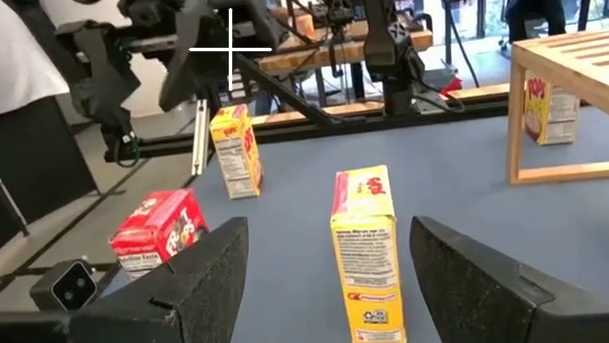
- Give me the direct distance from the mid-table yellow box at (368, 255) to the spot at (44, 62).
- Close to 2874 millimetres.
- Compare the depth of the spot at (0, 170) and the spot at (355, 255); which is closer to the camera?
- Going with the spot at (355, 255).
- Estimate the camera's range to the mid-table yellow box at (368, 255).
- 244 millimetres from the camera.
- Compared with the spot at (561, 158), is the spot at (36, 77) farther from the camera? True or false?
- True
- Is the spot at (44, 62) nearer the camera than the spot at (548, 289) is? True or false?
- False
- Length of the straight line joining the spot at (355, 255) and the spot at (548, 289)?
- Estimated: 186 millimetres.
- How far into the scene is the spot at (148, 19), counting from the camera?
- About 296 millimetres from the camera.
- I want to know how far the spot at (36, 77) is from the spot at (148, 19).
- Around 2653 millimetres.
